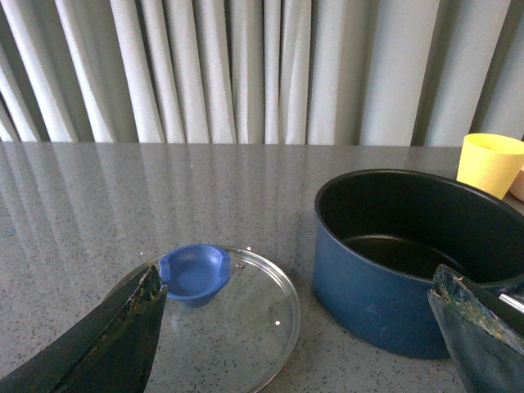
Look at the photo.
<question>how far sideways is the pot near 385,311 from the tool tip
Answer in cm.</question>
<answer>right by 7.6</answer>
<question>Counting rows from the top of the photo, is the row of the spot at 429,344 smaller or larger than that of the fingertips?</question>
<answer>larger</answer>
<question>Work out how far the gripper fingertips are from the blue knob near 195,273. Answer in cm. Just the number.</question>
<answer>17.8</answer>
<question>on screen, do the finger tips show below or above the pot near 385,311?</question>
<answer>above</answer>
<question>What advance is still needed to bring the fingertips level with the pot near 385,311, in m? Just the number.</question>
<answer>0.079</answer>
